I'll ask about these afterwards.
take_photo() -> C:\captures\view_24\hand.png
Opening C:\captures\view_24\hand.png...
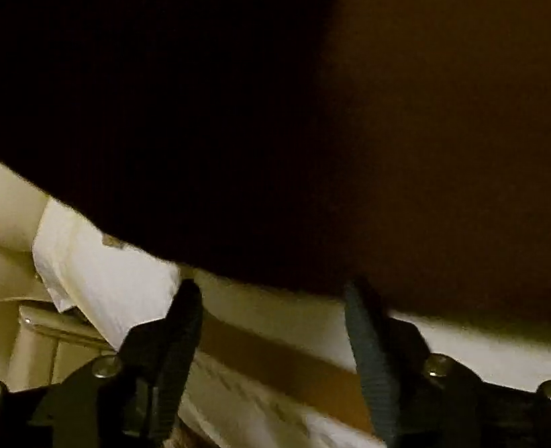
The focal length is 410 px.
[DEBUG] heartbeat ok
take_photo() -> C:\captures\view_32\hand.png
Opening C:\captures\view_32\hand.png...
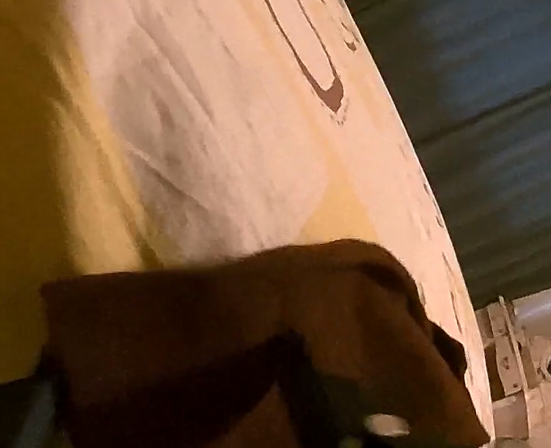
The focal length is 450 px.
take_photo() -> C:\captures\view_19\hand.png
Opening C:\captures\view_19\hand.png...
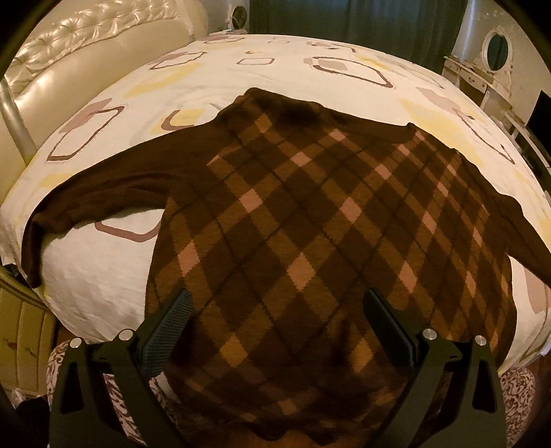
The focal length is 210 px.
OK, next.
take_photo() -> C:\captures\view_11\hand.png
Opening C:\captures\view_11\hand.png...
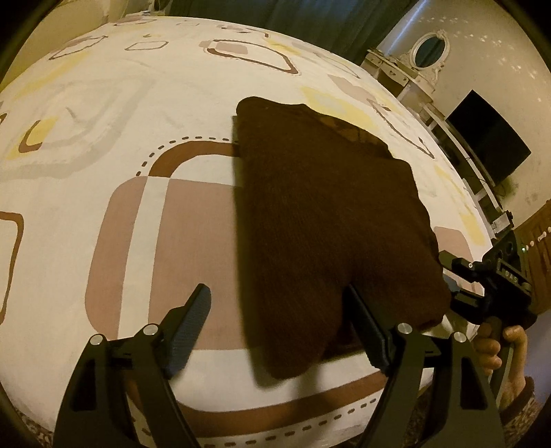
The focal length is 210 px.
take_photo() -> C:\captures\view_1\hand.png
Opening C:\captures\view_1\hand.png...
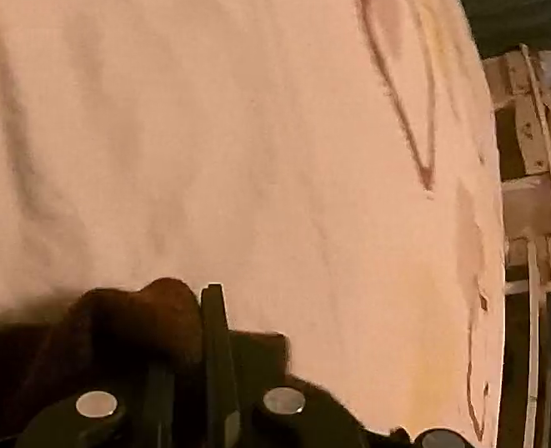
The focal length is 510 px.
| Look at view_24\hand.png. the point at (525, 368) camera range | 0.085 m |
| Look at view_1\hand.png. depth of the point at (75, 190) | 0.124 m |
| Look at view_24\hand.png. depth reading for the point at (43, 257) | 0.764 m |
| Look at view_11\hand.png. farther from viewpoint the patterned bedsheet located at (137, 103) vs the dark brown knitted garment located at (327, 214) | the patterned bedsheet |
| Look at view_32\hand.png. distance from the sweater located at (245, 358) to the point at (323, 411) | 0.027 m |
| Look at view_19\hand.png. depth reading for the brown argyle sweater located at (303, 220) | 0.166 m |
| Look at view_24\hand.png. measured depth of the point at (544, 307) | 0.085 m |
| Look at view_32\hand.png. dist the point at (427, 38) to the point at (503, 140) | 0.856 m |
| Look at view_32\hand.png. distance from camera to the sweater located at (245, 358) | 0.103 m |
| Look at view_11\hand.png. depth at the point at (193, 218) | 0.136 m |
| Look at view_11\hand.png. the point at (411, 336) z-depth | 0.065 m |
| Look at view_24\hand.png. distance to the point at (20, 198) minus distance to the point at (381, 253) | 0.737 m |
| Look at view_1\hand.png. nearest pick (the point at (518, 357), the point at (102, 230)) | the point at (102, 230) |
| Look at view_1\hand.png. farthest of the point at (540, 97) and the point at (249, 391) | the point at (540, 97) |
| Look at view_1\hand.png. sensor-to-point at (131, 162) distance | 0.143 m |
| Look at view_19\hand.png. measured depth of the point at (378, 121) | 0.276 m |
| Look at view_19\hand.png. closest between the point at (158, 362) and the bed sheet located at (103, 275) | the point at (158, 362) |
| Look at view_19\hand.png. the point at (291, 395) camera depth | 0.103 m |
